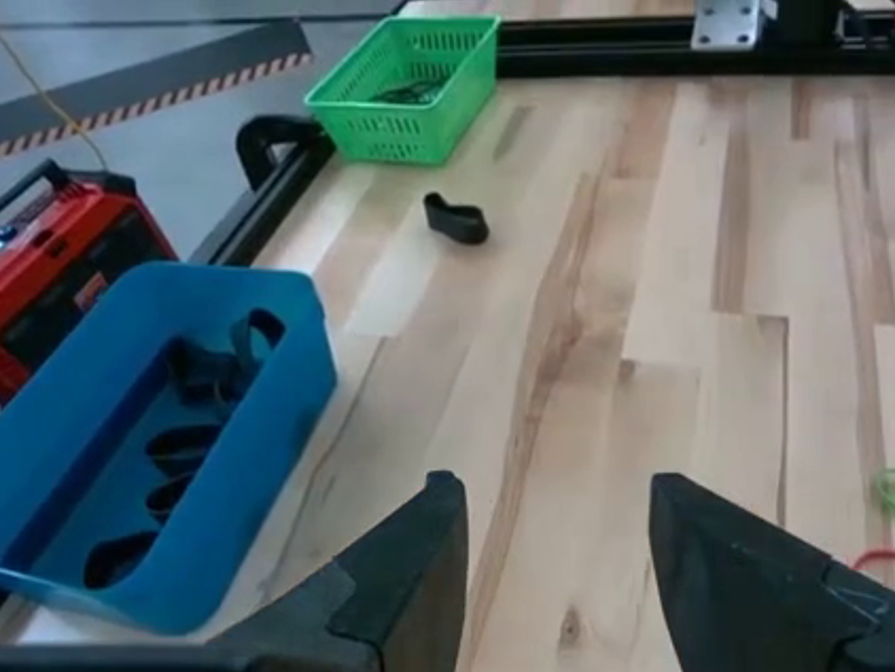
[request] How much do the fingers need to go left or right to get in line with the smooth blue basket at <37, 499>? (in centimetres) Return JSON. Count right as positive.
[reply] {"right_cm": -24.7}
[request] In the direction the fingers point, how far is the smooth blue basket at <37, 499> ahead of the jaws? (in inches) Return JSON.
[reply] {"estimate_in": 8.3}
